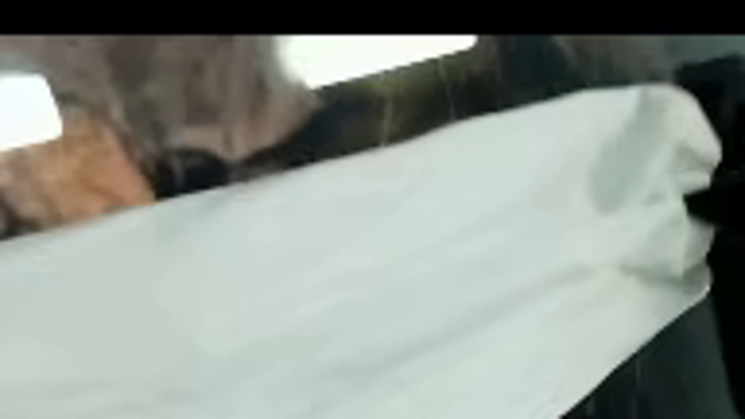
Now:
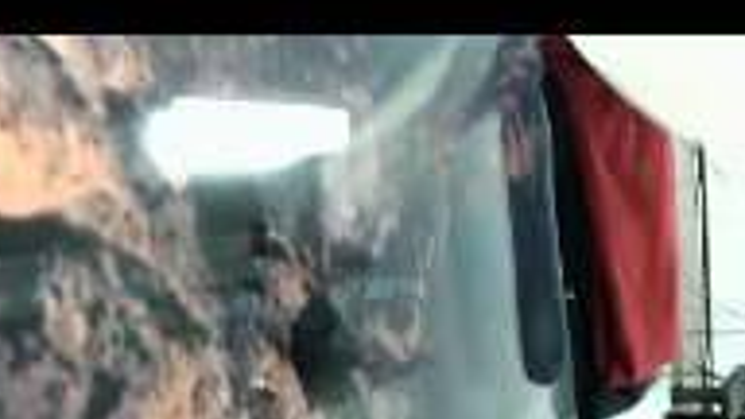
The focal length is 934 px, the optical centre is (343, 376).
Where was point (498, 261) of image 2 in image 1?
[702, 346]
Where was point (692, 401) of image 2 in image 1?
out of view
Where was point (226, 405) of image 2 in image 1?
out of view
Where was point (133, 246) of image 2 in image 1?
out of view
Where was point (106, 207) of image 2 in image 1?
out of view
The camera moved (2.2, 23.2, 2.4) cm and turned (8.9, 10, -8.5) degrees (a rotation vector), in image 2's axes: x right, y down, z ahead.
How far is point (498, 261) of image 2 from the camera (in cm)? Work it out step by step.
In image 1: (702, 346)
Lens distortion: small
With the camera's turn undone = (702, 346) rotated by (-8.9, -10, 8.5) degrees = (518, 529)
Disparity in y = 529 − 261 = 268 px
Pixels from centre = 529 − 376 = 153 px
Depth = (focal length × move down − pixels from centre × move ahead) / disparity = (934 × 23.2 − 153 × 2.4) / 268 = (21668.8 − 367.2) / 268 = 21301.6 / 268 = 79.5 cm
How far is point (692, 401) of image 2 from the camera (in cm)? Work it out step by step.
In image 1: out of view, so can't triangulate
Depth ≈ 213.0 cm
